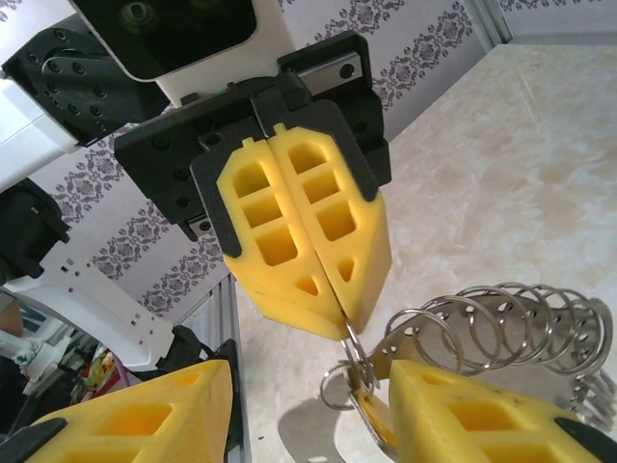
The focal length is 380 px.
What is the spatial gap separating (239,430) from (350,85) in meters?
0.50

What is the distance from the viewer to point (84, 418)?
6.5cm

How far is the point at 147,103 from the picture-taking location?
0.20 metres

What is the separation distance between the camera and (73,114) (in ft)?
0.72

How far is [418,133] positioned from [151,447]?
71.8 cm

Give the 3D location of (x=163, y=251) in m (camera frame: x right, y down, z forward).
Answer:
(-0.310, 0.033, 0.807)

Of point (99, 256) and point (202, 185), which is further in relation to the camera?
point (99, 256)

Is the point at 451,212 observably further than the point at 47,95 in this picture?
Yes

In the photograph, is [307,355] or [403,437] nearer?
[403,437]

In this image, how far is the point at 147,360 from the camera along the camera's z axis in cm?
47.3

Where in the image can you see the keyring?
[501, 318]

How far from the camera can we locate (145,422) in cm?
7.2

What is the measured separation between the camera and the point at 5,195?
0.36 meters

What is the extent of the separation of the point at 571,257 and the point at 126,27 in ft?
1.33

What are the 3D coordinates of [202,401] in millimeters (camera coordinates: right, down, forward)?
(-20, 32, 73)

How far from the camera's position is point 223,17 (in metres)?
0.12

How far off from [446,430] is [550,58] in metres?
0.70

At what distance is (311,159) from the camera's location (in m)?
0.12
